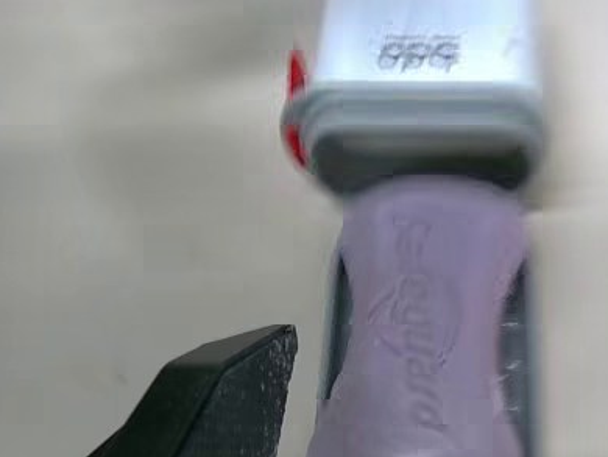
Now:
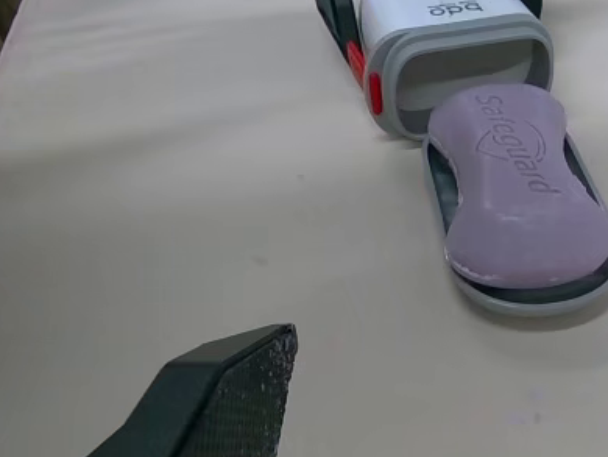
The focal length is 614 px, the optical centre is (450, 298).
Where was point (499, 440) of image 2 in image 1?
out of view
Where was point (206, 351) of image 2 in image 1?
on the gripper
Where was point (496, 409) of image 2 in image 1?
out of view
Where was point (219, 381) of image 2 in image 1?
on the gripper
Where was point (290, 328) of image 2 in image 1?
on the gripper
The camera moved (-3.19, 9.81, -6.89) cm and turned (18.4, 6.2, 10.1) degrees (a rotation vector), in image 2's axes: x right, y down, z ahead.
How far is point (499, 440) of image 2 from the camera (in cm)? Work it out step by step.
In image 1: out of view, so can't triangulate
Estimated depth ≈ 15.5 cm
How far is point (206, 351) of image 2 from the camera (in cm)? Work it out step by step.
In image 1: it moves with the camera, so can't triangulate
Estimated depth ≈ 8.2 cm
